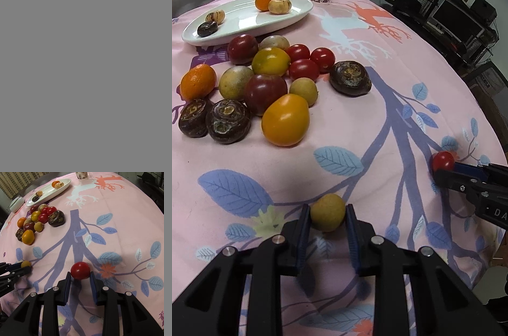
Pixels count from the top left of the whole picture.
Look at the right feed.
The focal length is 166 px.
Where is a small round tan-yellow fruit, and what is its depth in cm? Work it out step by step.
Pixel: (327, 216)
Endpoints: (327, 193), (327, 232)
Size in the image = 232 - 193 = 39 px
Real size ≈ 2.7 cm
Depth = focal length · real size / size in the image = 166 · 2.7 / 39 = 11.5 cm
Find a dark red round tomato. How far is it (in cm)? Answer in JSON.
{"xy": [265, 93], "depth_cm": 12.4}
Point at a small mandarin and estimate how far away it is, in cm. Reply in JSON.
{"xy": [198, 81], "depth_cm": 11.3}
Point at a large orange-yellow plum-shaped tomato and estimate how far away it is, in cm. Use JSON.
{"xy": [285, 119], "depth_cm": 11.5}
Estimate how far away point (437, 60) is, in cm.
25.1
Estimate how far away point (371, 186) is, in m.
0.145
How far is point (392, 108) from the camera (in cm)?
18.2
